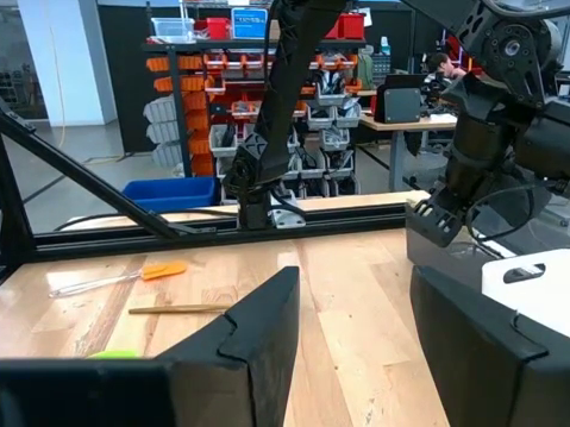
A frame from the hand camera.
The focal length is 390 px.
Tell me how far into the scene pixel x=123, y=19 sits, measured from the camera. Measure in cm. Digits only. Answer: 382.9
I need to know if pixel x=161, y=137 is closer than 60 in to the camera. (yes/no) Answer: no
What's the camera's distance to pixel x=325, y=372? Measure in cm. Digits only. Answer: 37.1
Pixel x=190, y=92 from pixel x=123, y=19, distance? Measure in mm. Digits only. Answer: 1968
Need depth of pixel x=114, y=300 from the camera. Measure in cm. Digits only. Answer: 51.2
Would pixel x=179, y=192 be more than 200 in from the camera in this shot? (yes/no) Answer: no
